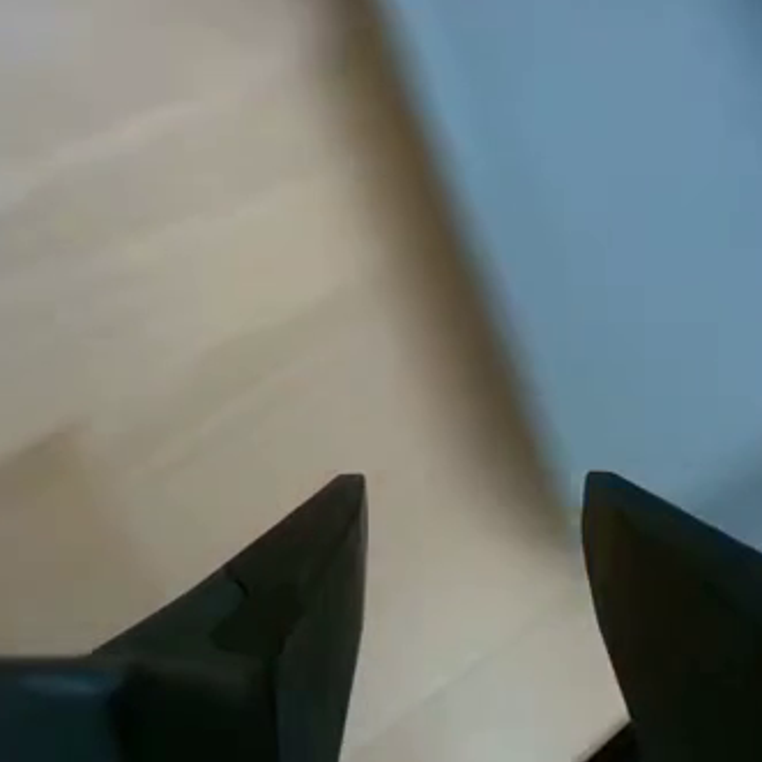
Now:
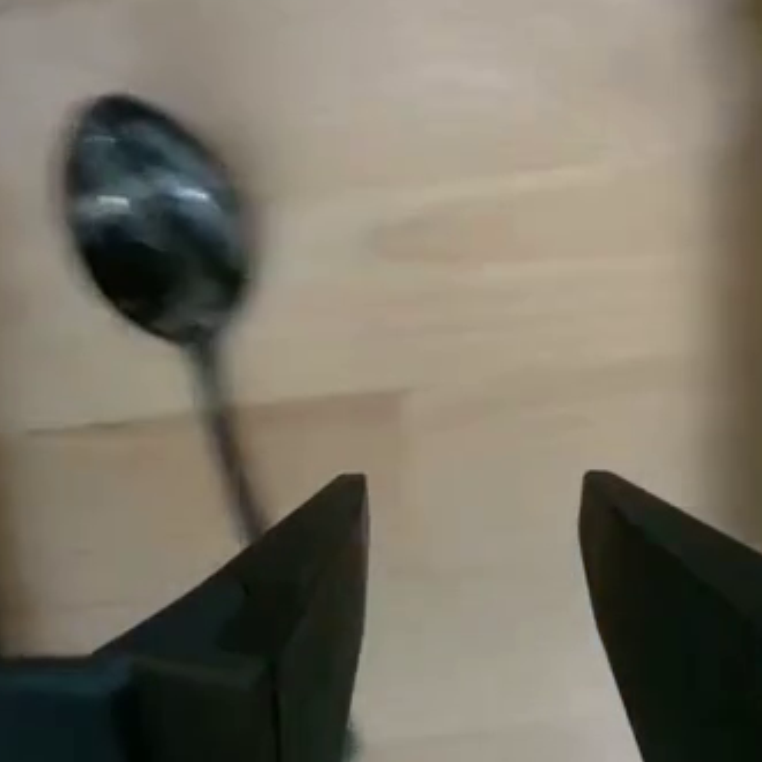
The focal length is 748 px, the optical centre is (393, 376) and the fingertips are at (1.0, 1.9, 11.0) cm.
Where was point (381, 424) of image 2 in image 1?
[58, 480]
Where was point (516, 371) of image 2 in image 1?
[196, 359]
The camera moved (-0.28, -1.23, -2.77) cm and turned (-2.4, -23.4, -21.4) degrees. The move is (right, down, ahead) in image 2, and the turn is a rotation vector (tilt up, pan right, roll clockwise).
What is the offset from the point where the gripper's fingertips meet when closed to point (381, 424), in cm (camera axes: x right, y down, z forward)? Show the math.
Same point in image 1: (58, 480)
Lens distortion: small
Corrected for the turn = (58, 480) rotated by (2.4, 23.4, 21.4) degrees = (370, 377)
Disparity in y = 377 - 424 = -47 px
Pixels from centre = 377 - 376 = 1 px
Depth = (focal length · move down - pixels from centre · move ahead) / disparity = (748 · (-1.23) - 1 · (-2.77)) / (-47) = (-920.04 - (-2.77)) / (-47) = -917.27 / (-47) = 19.5 cm
Right of the camera = (x - centre x) · depth / focal length = (381 - 393) · 19.5 / 748 = -0.3 cm
Down from the camera = (y - centre y) · depth / focal length = (424 - 376) · 19.5 / 748 = 1.3 cm
Offset = (right, down, depth) - fingertips = (-0.3, 1.3, 19.5) - (1.0, 1.9, 11.0) = (-1.3, -0.6, 8.5) cm
Is that point where the fingertips would close? no
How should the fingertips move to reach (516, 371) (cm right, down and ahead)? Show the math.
Same point in image 1: (196, 359)
Lens distortion: small
Corrected for the turn = (196, 359) rotated by (2.4, 23.4, 21.4) degrees = (525, 315)
Disparity in y = 315 - 371 = -56 px
Pixels from centre = 315 - 376 = -61 px
Depth = (focal length · move down - pixels from centre · move ahead) / disparity = (748 · (-1.23) - (-61) · (-2.77)) / (-56) = (-920.04 - 168.97) / (-56) = -1089.01 / (-56) = 19.4 cm
Right of the camera = (x - centre x) · depth / focal length = (516 - 393) · 19.4 / 748 = 3.2 cm
Down from the camera = (y - centre y) · depth / focal length = (371 - 376) · 19.4 / 748 = -0.1 cm
Offset = (right, down, depth) - fingertips = (3.2, -0.1, 19.4) - (1.0, 1.9, 11.0) = (2.2, -2.0, 8.4) cm
Is that point where the fingertips would close? no
